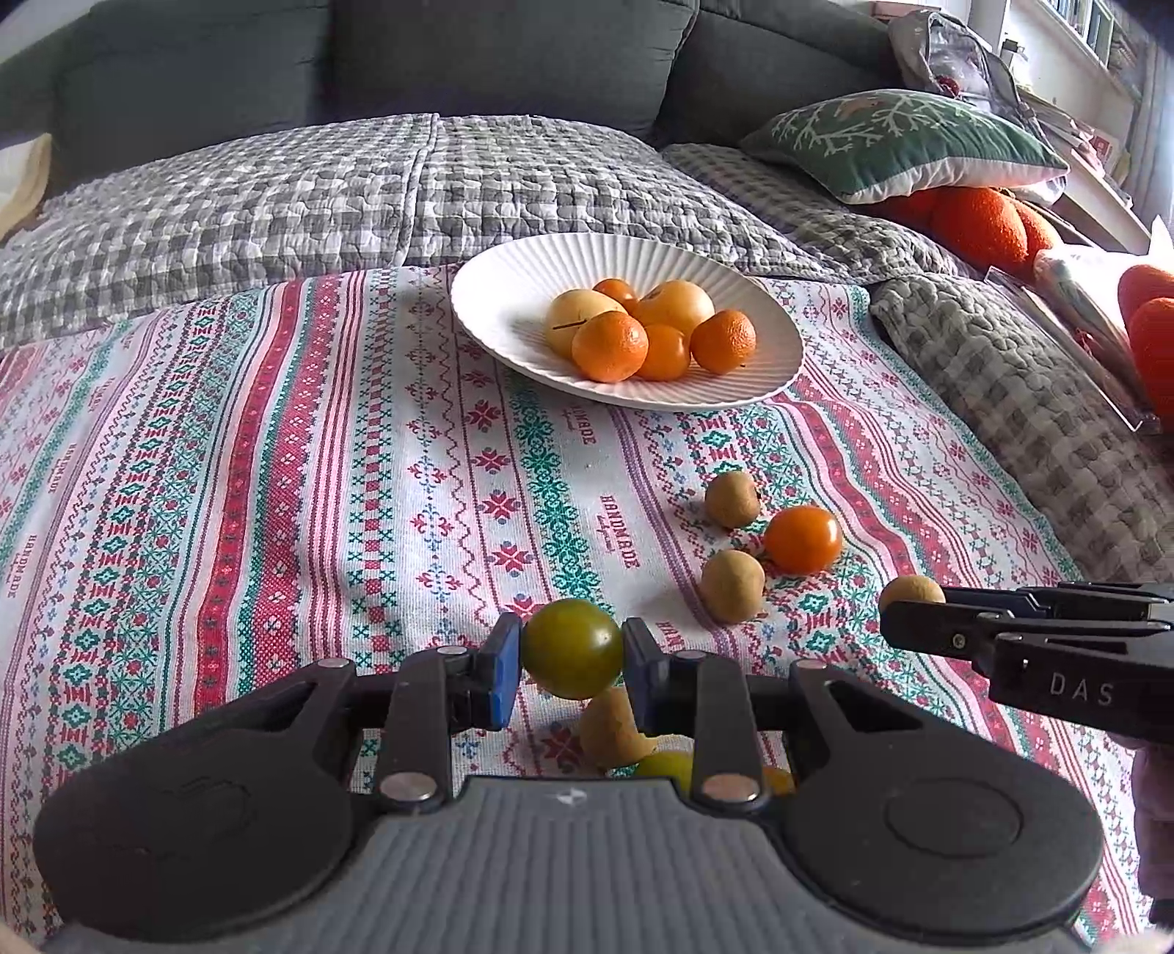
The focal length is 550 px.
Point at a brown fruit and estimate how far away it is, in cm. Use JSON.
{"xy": [731, 494], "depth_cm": 23.4}
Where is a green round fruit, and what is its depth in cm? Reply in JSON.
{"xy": [572, 647], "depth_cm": 13.6}
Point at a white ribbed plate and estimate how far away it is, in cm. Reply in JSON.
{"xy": [503, 293], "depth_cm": 31.8}
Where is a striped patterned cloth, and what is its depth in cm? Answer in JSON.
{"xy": [242, 488], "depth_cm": 21.9}
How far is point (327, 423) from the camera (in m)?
0.252
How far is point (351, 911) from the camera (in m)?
0.039
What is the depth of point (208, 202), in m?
0.336
